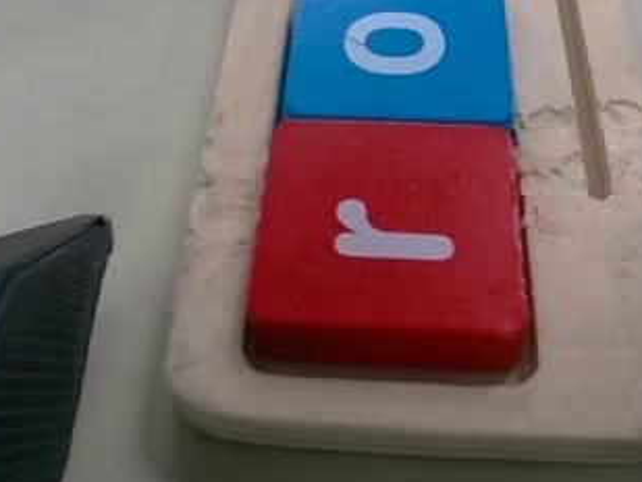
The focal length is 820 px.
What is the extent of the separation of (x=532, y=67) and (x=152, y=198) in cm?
5.6

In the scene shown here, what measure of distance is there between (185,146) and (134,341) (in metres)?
0.032

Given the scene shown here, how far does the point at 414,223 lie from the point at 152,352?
1.41 inches

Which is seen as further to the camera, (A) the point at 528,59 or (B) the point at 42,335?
(A) the point at 528,59

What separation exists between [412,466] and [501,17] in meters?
0.061

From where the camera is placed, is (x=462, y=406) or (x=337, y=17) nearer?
(x=462, y=406)

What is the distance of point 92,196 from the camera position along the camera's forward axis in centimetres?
11.5

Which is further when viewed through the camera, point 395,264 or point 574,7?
point 574,7

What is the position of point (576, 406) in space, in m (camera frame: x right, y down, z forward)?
(0.026, 0.017, 0.084)

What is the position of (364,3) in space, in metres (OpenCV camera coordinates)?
(0.006, -0.034, 0.115)

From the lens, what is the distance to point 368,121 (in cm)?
10.1

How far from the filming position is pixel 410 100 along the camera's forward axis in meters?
0.103

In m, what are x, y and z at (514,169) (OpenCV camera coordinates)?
(0.023, -0.009, 0.096)

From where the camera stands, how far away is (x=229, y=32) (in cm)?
12.1

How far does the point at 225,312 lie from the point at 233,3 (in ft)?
0.217

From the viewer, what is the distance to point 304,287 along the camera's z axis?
0.087 meters

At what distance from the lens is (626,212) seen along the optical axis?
9.7 cm

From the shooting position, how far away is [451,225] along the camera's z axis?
3.58 inches

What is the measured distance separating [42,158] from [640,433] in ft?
0.286

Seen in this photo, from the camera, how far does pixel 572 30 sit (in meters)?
0.118

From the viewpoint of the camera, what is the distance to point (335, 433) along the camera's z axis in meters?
0.085
